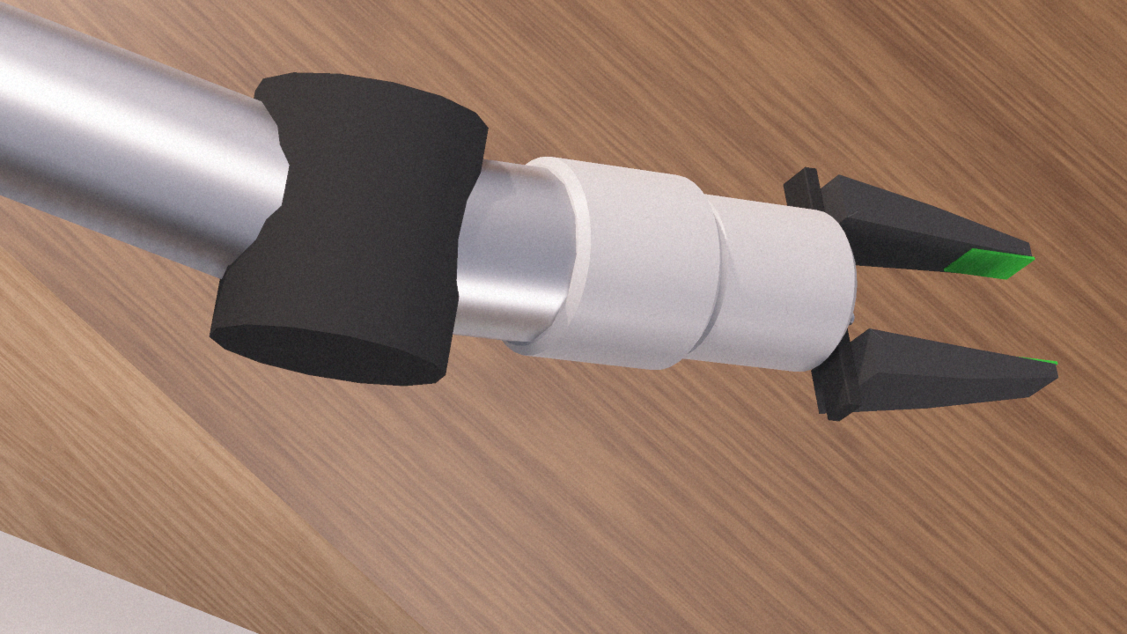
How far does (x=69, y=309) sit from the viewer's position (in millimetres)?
1698

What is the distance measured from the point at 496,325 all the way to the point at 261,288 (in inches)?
3.57

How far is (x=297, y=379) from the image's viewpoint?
2.455 m

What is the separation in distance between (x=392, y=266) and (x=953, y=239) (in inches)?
10.21

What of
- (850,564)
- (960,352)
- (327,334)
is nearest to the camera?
(327,334)

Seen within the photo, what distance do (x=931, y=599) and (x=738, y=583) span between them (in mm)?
121

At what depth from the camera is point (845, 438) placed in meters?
2.452

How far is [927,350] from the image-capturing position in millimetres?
1387

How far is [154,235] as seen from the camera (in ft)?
4.156

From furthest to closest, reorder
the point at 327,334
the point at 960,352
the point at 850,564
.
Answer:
the point at 850,564 > the point at 960,352 > the point at 327,334

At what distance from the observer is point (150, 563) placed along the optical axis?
1674mm

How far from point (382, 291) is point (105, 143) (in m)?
0.101

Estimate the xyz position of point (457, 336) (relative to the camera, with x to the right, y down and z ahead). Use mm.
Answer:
(-67, 13, 2462)

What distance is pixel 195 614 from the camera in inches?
65.71

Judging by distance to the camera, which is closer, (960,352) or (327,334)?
(327,334)

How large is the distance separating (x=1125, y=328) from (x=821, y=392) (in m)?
1.110

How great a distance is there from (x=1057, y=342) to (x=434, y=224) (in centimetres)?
125.4

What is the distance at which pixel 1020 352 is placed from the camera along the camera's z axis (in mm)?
2466

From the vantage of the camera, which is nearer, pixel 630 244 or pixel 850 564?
pixel 630 244

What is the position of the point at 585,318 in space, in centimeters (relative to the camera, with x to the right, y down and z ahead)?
(0.8, 0.0, 130.8)

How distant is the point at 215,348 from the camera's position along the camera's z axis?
8.065ft

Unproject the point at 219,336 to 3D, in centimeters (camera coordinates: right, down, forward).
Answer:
(-11.3, 0.7, 127.9)

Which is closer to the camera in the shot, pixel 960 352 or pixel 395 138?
pixel 395 138
